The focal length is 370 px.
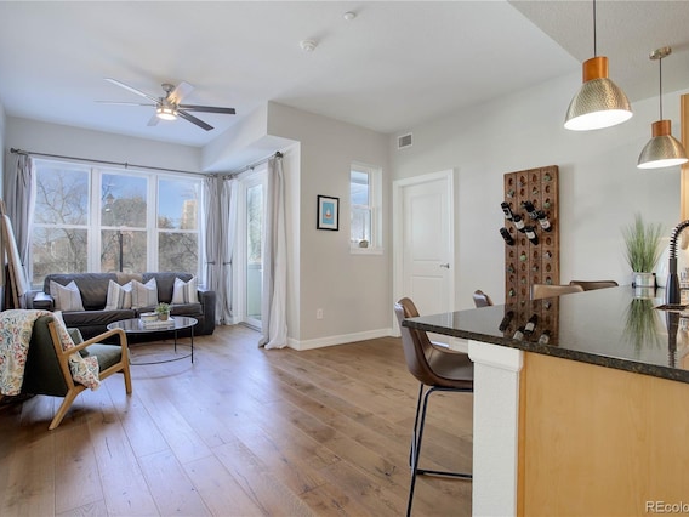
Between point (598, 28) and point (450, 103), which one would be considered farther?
point (450, 103)

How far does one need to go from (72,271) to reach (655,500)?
253 inches

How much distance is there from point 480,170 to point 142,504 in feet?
13.7

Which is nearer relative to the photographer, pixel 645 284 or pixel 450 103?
pixel 645 284

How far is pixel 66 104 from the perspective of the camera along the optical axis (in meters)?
4.43

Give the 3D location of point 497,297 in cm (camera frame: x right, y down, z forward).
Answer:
(167, 43, 412)

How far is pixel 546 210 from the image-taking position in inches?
145

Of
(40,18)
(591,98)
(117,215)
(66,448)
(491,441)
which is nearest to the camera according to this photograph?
(491,441)

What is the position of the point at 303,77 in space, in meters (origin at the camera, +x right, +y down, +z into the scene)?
(-0.41, -1.81, 3.72)

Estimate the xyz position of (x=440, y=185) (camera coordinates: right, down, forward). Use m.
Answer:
(1.22, -0.93, 4.77)

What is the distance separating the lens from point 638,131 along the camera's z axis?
3.19 meters

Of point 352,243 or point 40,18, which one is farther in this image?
point 352,243

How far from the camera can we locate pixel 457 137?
14.9 feet

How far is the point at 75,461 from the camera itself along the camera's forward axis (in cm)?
201

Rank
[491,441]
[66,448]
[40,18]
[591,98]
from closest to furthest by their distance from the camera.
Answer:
[491,441], [591,98], [66,448], [40,18]

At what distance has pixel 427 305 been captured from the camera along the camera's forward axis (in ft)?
16.2

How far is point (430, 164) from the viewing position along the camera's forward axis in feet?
16.0

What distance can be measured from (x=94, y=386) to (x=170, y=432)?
689 millimetres

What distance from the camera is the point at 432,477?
1915mm

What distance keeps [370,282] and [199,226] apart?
3.11 meters

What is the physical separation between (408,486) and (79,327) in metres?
4.27

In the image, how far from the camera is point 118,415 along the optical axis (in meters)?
2.60

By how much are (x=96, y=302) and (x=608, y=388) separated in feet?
18.3
